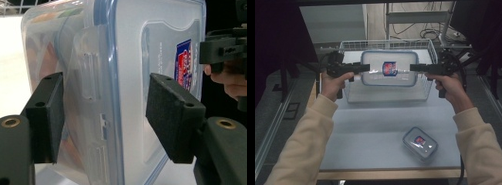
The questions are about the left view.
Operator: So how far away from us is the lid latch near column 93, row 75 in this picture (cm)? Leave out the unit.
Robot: 10.8
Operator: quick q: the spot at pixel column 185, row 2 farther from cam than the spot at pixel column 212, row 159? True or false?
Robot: true
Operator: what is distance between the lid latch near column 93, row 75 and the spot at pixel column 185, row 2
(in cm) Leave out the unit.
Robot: 14.7
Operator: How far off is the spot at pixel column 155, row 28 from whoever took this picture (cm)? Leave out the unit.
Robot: 16.9
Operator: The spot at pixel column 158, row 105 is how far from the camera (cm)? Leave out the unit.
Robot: 11.2
